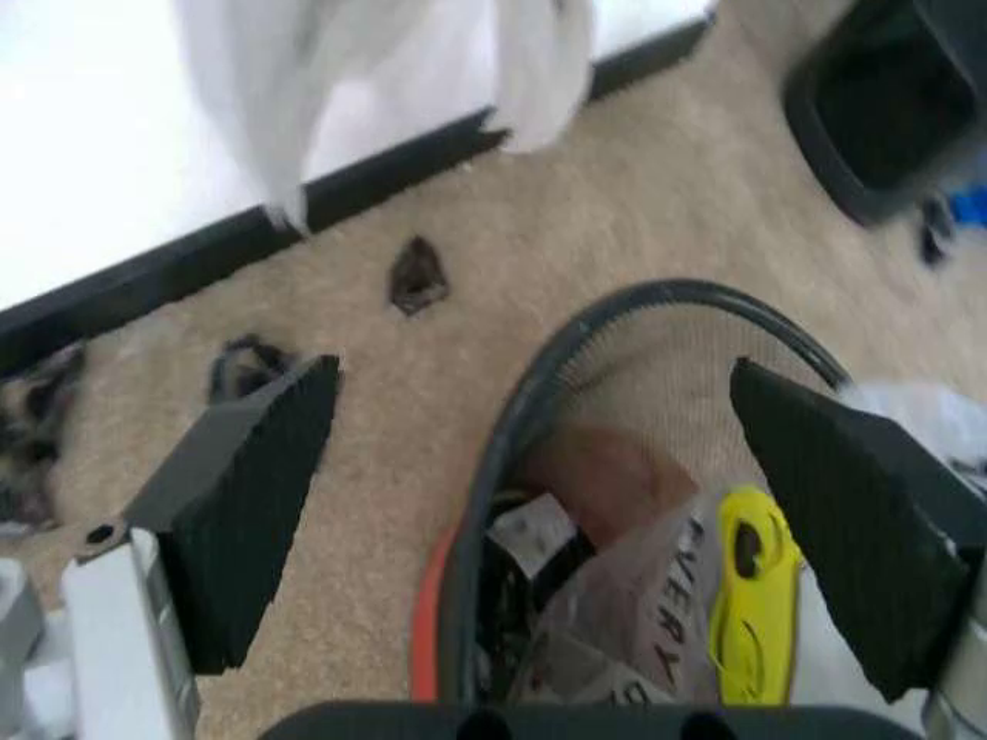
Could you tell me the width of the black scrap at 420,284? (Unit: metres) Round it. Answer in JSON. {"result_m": 0.05}
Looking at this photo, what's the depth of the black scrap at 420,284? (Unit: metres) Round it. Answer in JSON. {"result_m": 0.47}
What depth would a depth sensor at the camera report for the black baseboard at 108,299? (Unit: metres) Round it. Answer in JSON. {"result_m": 0.36}
